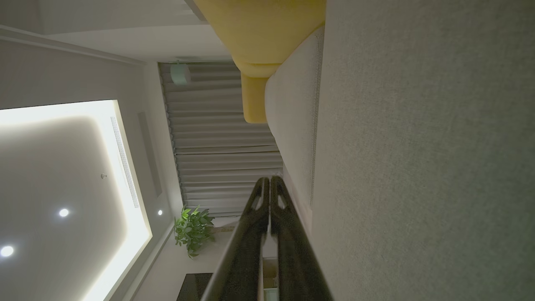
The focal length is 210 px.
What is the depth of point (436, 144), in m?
0.13
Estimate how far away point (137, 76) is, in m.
3.30
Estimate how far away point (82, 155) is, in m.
2.32
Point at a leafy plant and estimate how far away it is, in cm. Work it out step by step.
Location: (194, 226)
Endpoints: (193, 211), (195, 255)
Apparent size = sqrt((195 - 193)**2 + (255 - 211)**2) = 44 px
Actual size ~ 74.0 cm
Depth = focal length * actual size / apparent size = 210 * 74.0 / 44 = 353.2 cm
